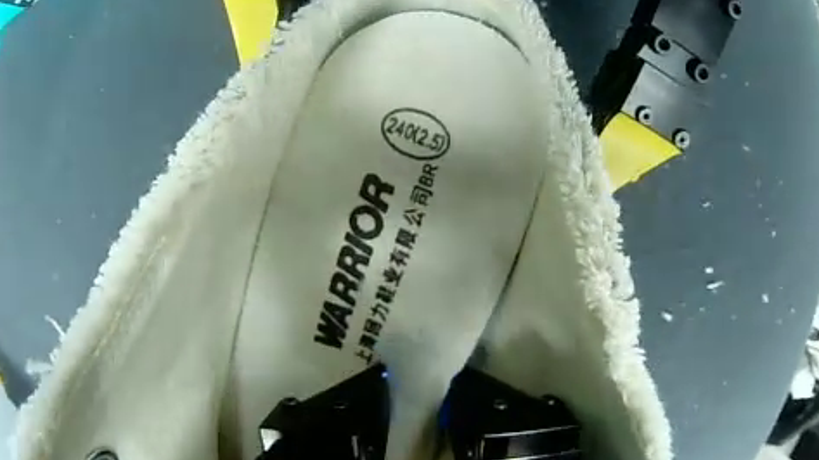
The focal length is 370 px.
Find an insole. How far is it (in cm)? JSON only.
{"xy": [406, 180], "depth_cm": 9.1}
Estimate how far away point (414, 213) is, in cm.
9.3
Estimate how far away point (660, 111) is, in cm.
6.5
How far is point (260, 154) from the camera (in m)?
0.08
